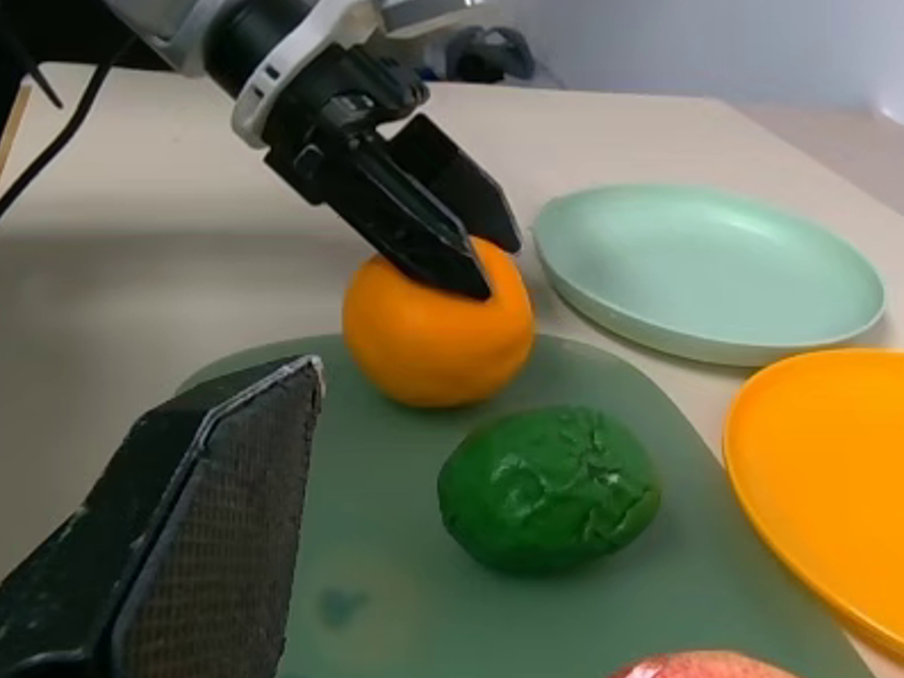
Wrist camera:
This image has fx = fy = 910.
How far off is the dark green bumpy oval fruit from whoever took this picture, in inches?
About 10.4 inches
Would you mind estimating how wide the dark green bumpy oval fruit is, in inches?
About 2.6 inches
